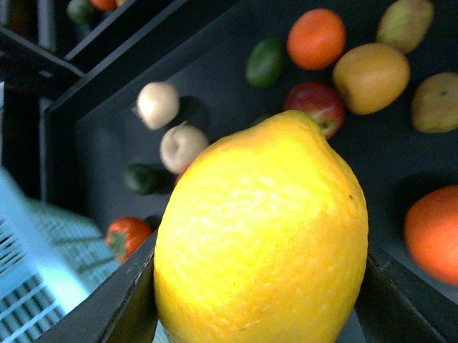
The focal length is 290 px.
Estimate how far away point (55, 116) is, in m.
0.737
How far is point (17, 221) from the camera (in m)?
0.191
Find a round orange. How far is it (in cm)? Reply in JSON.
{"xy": [431, 219], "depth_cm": 27.9}
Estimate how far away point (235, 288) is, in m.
0.064
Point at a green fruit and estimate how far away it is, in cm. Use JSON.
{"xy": [266, 58], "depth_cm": 46.4}
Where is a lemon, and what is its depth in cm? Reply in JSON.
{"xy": [261, 250], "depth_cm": 6.4}
